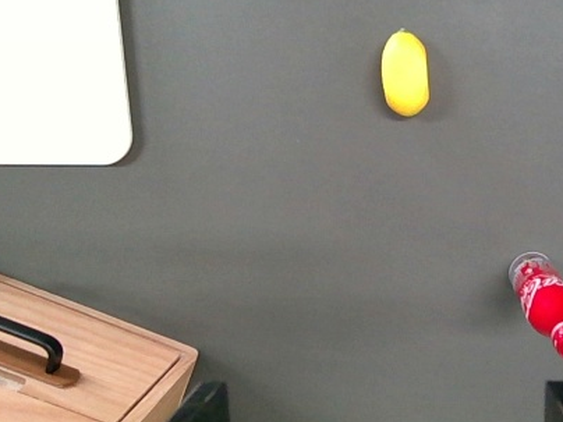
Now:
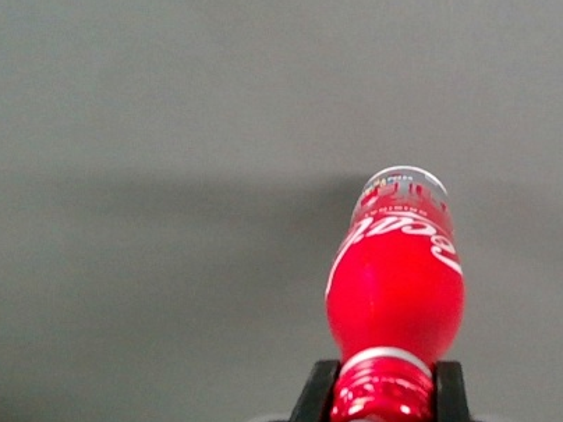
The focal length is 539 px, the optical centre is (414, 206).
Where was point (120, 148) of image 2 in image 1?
[377, 232]
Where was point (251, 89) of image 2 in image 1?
[457, 196]
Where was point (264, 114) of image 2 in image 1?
[464, 211]
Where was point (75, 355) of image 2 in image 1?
[335, 363]
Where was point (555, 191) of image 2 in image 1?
out of view
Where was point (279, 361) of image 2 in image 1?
[463, 368]
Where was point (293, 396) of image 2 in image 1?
[470, 393]
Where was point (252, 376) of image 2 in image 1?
[445, 379]
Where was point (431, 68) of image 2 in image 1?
out of view
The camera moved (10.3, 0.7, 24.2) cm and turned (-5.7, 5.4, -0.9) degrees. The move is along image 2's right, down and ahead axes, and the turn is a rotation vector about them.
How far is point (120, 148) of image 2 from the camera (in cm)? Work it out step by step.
Match in image 1: (377, 232)
Lens distortion: small
Without the rotation = (377, 232) rotated by (5.7, -5.4, 0.9) degrees = (325, 177)
Disparity in x = 325 - 120 = 205 px
Pixels from centre = 325 - 414 = -89 px
Depth = (focal length * move right - pixels from centre * move ahead) / disparity = (539 * 10.3 - (-89) * 24.2) / 205 = (5551.7 - (-2153.8)) / 205 = 7705.5 / 205 = 37.6 cm
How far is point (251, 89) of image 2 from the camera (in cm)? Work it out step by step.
Match in image 1: (457, 196)
Lens distortion: small
Without the rotation = (457, 196) rotated by (5.7, -5.4, 0.9) degrees = (407, 142)
Disparity in x = 407 - 251 = 156 px
Pixels from centre = 407 - 414 = -7 px
Depth = (focal length * move right - pixels from centre * move ahead) / disparity = (539 * 10.3 - (-7) * 24.2) / 156 = (5551.7 - (-169.4)) / 156 = 5721.1 / 156 = 36.7 cm
